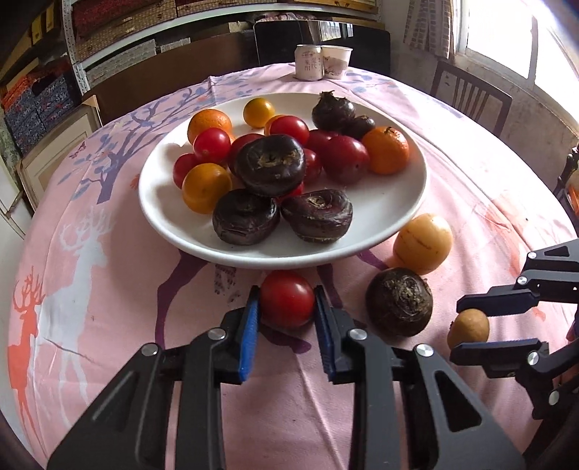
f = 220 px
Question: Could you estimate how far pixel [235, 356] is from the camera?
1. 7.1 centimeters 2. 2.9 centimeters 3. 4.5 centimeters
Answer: 1

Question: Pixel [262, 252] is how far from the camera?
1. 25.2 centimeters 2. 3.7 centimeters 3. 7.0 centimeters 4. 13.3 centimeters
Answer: 4

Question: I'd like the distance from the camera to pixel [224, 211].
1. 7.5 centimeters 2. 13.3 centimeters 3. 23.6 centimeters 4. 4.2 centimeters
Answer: 2

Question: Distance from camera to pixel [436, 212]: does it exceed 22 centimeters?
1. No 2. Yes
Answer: 1

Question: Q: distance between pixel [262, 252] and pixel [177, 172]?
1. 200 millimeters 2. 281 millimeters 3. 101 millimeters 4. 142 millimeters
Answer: 3

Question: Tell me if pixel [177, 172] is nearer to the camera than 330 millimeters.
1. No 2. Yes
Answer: 2

